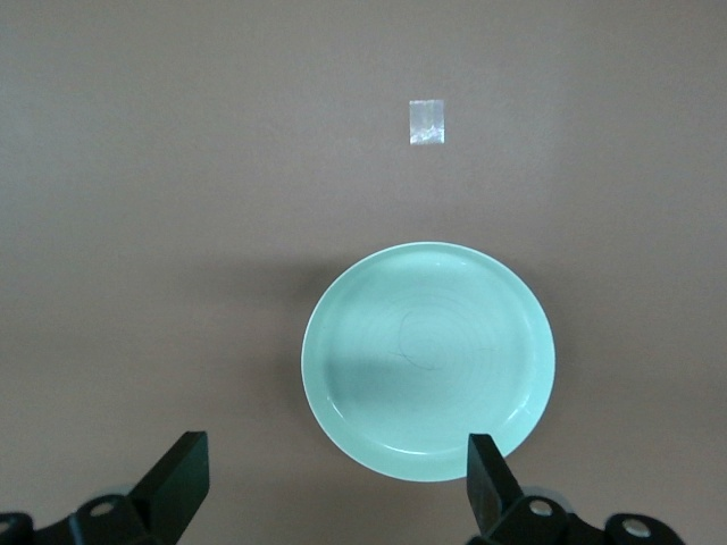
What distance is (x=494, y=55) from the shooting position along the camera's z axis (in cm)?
29.4

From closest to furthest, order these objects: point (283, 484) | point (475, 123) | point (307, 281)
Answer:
point (475, 123) < point (307, 281) < point (283, 484)

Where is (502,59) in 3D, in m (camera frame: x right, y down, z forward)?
(0.091, -0.147, 0.295)

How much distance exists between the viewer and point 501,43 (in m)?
0.293

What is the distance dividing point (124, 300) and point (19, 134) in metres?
0.140

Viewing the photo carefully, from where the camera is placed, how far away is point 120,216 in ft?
1.067

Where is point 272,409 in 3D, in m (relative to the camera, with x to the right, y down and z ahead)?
(-0.075, 0.104, 0.347)

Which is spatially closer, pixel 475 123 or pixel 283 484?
pixel 475 123

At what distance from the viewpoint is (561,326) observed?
325 millimetres

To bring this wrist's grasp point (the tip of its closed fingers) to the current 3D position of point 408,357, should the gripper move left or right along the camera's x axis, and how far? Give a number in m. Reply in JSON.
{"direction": "right", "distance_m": 0.042}

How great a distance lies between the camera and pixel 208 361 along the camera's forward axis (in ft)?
1.122

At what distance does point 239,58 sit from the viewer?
302mm

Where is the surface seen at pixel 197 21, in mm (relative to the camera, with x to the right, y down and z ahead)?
(-116, -176, 299)

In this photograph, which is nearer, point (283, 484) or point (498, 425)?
point (498, 425)

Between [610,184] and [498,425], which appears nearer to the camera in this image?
[610,184]

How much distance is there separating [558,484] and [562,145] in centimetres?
26.0

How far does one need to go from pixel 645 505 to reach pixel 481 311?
0.209m

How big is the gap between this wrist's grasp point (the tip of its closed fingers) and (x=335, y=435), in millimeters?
180

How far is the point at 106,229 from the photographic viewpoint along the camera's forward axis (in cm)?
32.8

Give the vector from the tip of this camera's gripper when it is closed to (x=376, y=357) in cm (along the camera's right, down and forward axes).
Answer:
(1.8, -0.2, 17.0)

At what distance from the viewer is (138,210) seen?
1.063 ft

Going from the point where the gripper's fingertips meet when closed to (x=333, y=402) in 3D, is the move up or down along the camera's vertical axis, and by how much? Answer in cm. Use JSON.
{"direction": "down", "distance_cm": 3.5}

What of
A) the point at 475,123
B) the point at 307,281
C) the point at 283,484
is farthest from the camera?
the point at 283,484

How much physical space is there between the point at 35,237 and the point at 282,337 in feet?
0.662

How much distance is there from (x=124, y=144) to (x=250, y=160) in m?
0.093

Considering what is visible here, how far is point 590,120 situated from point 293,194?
0.694ft

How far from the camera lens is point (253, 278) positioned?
329 millimetres
